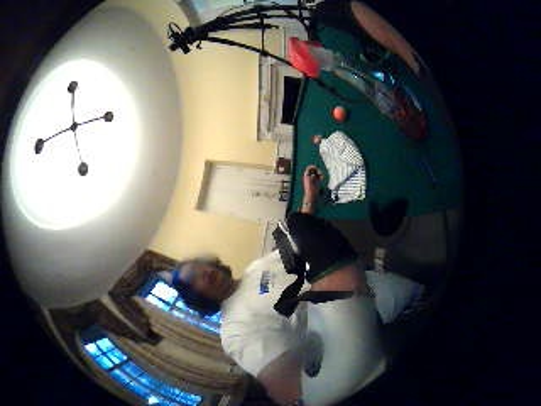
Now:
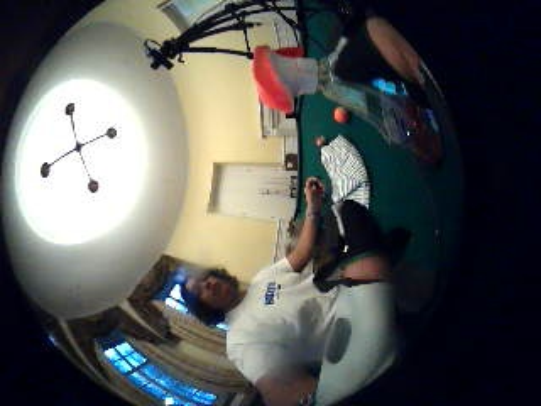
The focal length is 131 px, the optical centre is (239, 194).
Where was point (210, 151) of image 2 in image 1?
[204, 148]
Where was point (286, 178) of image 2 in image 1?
[277, 181]
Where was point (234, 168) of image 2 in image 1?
[225, 168]
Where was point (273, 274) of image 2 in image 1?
[267, 264]
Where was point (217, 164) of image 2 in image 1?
[209, 163]
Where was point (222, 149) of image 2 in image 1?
[216, 148]
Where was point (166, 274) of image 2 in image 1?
[149, 270]
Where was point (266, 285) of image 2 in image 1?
[260, 273]
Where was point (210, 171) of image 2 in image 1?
[202, 168]
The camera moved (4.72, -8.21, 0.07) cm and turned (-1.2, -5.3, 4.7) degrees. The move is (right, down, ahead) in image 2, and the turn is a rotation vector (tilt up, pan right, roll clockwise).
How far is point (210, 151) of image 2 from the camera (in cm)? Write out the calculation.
Match in image 1: (204, 148)
Lens distortion: small
Without the rotation = (204, 148) rotated by (1.2, 5.3, -4.7) degrees = (213, 148)
Parallax in x = 213 - 210 = 3 px, too small to triangulate
Depth by eye ~ 362.6 cm
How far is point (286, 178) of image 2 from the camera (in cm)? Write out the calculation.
Match in image 1: (277, 181)
Lens distortion: small
Without the rotation = (277, 181) rotated by (1.2, 5.3, -4.7) degrees = (289, 174)
Parallax in y = 174 - 178 = -4 px, too small to triangulate
Depth by eye ~ 317.4 cm
